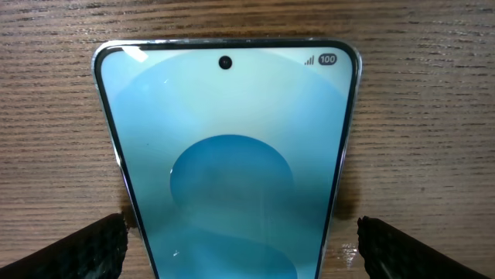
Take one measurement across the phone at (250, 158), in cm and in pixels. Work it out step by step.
Real span: about 7.9 cm
Endpoints: (116, 159), (342, 158)
Span in the image = sqrt((342 - 116)^2 + (159 - 158)^2) = 226 px
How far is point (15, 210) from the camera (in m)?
0.099
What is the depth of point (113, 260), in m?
0.087
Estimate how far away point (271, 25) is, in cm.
7.1
